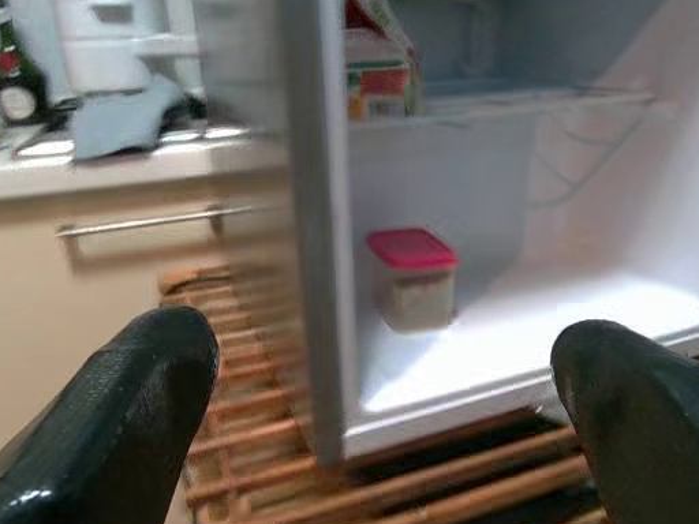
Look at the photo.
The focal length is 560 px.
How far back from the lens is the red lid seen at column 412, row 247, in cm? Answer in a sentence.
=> The z-distance from the camera to the red lid seen at column 412, row 247 is 50.3 centimeters.
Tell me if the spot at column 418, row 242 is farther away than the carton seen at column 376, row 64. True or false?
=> True.
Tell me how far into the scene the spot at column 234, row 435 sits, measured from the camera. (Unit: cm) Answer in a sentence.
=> Relative to the camera, the spot at column 234, row 435 sits at a depth of 43.1 centimeters.
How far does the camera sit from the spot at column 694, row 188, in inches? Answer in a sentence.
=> The estimated depth of the spot at column 694, row 188 from the camera is 19.5 inches.
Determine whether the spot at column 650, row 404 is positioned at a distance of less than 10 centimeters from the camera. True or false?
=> True.
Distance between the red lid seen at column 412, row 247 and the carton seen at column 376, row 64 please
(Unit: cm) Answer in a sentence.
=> The vector from the red lid seen at column 412, row 247 to the carton seen at column 376, row 64 has a length of 16.1 centimeters.
